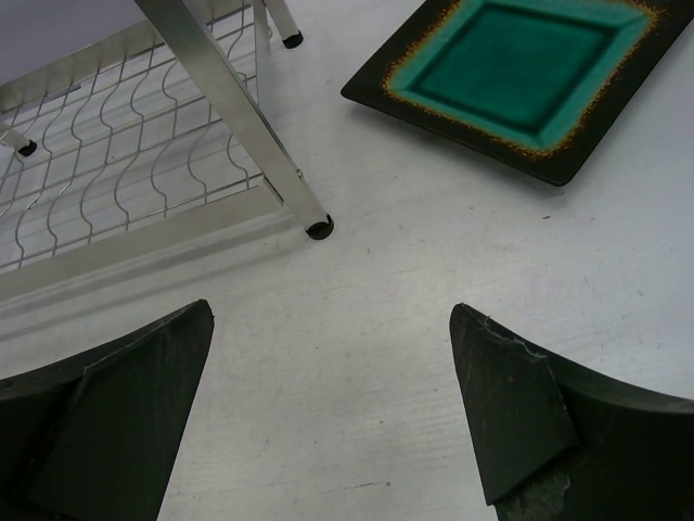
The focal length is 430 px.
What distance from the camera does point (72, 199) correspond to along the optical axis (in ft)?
1.550

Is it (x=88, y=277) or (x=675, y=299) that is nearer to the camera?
(x=675, y=299)

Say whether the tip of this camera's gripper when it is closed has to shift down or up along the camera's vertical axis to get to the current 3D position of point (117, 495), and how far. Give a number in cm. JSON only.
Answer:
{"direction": "down", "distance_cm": 3.3}

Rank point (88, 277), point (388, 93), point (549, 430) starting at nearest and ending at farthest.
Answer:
point (549, 430)
point (388, 93)
point (88, 277)

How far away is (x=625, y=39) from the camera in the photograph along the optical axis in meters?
0.320

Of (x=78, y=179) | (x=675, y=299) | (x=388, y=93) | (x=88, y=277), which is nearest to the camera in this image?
(x=675, y=299)

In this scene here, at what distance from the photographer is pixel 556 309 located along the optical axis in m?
0.263

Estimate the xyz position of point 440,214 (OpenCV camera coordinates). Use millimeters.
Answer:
(70, -39, 318)

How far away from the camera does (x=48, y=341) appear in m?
0.387

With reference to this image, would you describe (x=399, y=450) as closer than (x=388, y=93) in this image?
Yes

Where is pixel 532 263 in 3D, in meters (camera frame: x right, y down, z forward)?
(0.123, -0.002, 0.280)

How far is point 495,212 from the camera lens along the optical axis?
0.305 meters

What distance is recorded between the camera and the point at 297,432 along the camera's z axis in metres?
0.279

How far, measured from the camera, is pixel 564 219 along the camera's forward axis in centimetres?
28.6

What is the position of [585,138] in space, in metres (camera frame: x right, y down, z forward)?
(0.162, -0.087, 0.286)

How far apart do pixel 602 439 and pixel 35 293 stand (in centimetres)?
50.3

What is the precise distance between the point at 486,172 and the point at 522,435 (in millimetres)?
265

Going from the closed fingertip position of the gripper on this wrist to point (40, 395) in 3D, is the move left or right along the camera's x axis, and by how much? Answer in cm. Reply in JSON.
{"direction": "left", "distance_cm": 4.5}

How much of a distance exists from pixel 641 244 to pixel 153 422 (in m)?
0.286

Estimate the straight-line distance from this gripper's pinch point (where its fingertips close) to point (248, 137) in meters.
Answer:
0.148

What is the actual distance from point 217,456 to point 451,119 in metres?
0.304

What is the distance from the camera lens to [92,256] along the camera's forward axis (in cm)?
32.1

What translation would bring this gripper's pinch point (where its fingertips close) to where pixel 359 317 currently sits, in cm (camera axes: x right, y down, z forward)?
(1.5, 1.9, 15.2)

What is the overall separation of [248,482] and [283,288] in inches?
5.41

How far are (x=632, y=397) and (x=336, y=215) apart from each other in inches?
11.43

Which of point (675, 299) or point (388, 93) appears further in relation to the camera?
point (388, 93)

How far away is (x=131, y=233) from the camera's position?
30.5 cm
